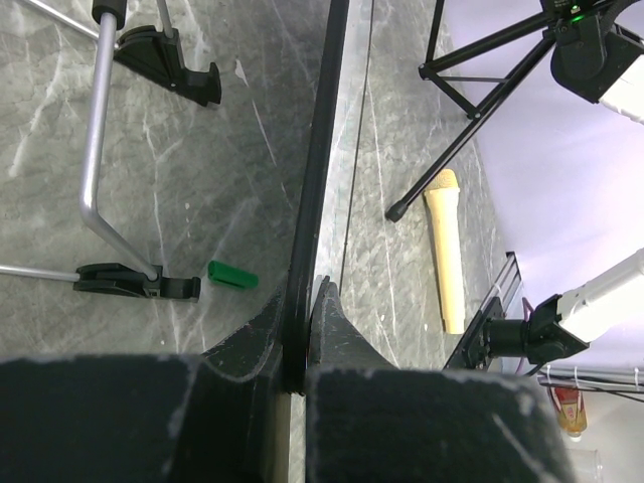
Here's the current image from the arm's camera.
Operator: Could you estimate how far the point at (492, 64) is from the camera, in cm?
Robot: 78 centimetres
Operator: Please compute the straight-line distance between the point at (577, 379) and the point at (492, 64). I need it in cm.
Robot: 72 centimetres
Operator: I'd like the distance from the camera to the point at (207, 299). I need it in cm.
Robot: 28 centimetres
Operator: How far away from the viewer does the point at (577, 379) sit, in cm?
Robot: 88 centimetres
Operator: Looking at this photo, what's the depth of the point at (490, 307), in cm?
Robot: 72 centimetres
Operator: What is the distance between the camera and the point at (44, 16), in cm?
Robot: 23 centimetres
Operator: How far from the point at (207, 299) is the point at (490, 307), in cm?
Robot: 59 centimetres
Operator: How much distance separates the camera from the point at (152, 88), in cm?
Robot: 27 centimetres
